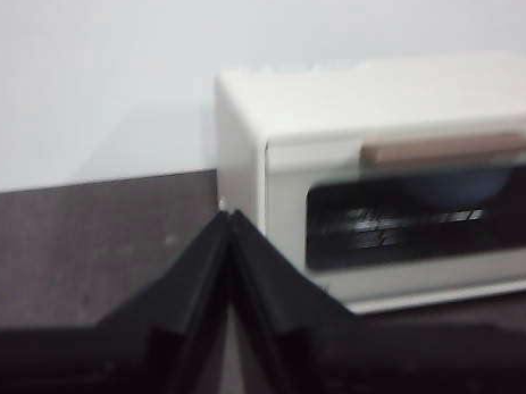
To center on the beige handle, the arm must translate right.
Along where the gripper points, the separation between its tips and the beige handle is 25.0 cm.
